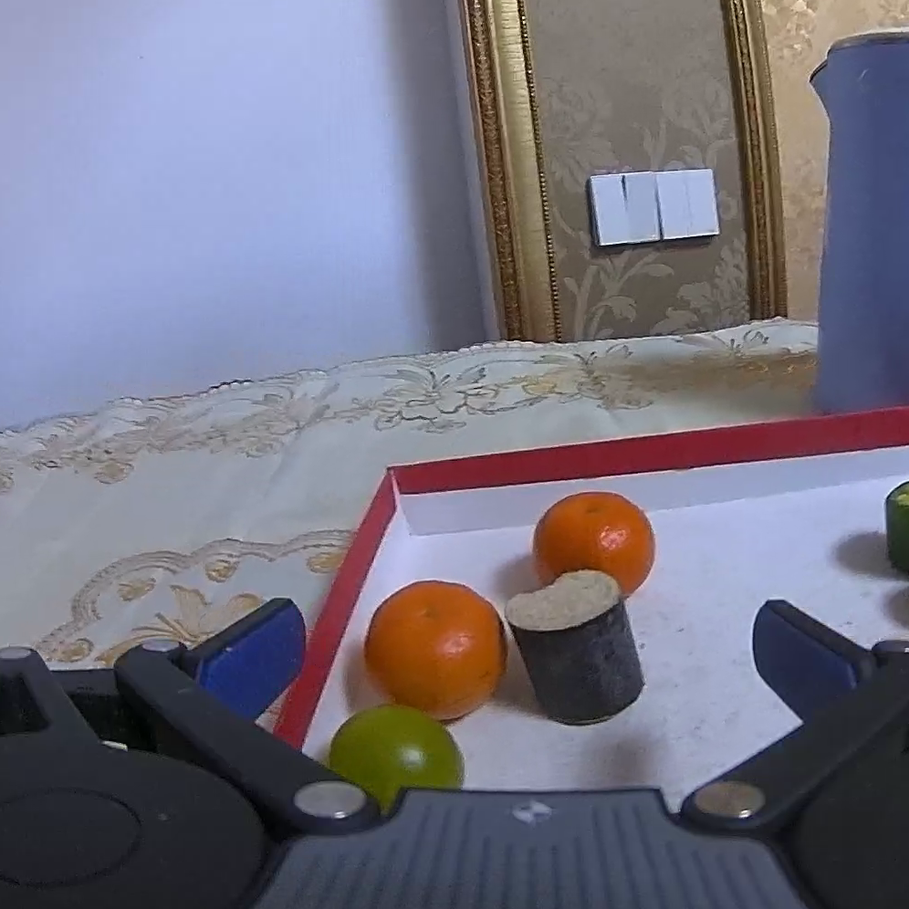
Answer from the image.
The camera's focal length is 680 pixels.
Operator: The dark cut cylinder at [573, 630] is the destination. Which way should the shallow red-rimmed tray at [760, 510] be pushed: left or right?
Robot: left
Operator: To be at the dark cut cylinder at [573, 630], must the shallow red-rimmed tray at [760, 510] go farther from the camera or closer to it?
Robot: closer
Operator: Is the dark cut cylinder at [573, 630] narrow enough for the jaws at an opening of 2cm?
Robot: nope
